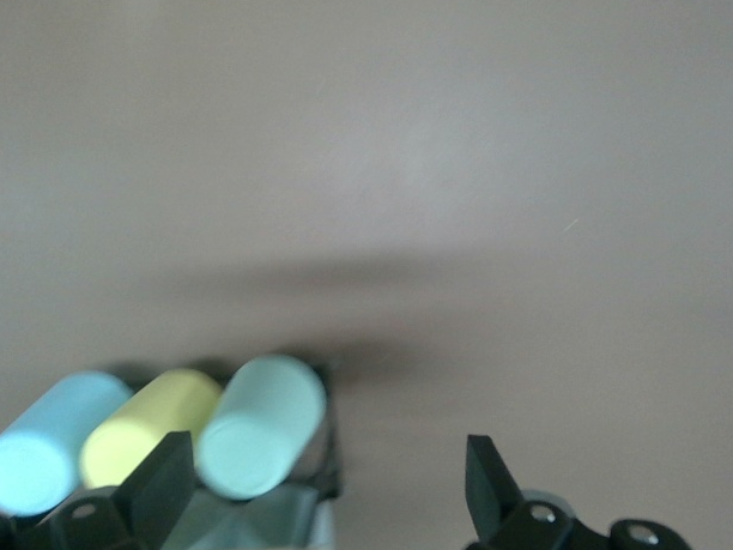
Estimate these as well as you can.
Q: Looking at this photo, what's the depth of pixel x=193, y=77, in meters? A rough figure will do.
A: Looks like 0.41 m.
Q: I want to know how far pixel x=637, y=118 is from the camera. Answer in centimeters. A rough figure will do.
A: Close to 40 cm.
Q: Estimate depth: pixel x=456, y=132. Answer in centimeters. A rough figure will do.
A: The depth is 41 cm.
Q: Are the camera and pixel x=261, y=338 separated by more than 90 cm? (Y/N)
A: N
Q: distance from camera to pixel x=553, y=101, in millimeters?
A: Maybe 402 mm.
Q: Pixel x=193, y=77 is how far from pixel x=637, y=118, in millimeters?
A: ~391 mm
